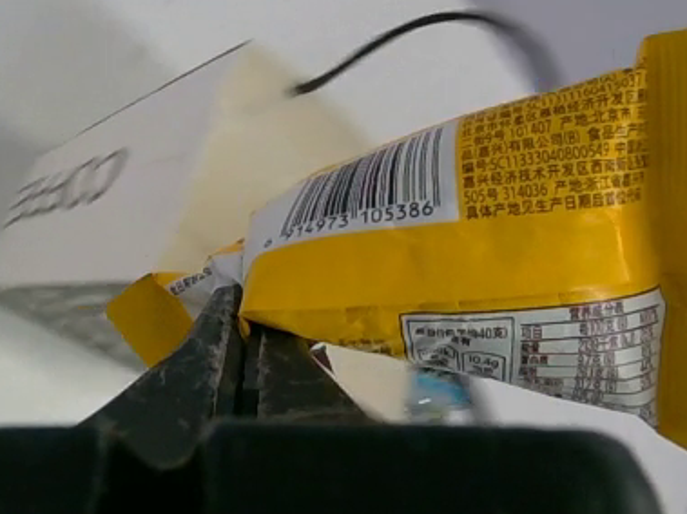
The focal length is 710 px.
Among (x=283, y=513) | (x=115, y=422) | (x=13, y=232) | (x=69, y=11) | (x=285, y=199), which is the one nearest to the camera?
(x=283, y=513)

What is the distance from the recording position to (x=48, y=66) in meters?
0.420

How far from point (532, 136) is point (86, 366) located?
37.6 centimetres

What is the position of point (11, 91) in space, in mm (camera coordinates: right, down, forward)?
(-198, -99, 405)

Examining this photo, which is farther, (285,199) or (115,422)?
(285,199)

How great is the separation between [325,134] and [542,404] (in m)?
0.527

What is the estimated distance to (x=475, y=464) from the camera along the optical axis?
3.4 centimetres

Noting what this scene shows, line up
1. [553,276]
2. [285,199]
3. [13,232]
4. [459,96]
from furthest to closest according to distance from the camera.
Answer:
[459,96] → [13,232] → [285,199] → [553,276]

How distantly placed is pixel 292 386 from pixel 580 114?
5.8cm

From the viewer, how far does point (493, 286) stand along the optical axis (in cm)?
10.6

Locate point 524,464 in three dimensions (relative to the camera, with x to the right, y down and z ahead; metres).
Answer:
(0.008, 0.010, 0.034)

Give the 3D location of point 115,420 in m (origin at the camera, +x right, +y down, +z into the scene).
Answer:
(-0.026, 0.019, 0.079)

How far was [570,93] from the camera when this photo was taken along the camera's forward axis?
109 mm

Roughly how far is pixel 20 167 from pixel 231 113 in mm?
218

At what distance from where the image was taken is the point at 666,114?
10.2 centimetres

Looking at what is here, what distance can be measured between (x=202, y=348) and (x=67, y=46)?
0.385 meters

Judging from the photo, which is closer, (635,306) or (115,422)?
(115,422)

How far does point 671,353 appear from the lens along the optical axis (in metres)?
0.108

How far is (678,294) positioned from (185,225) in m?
0.165

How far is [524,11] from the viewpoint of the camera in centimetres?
65.9

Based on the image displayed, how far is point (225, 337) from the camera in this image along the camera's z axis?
11.3 cm

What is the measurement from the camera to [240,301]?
0.442 feet

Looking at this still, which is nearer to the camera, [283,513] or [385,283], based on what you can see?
[283,513]
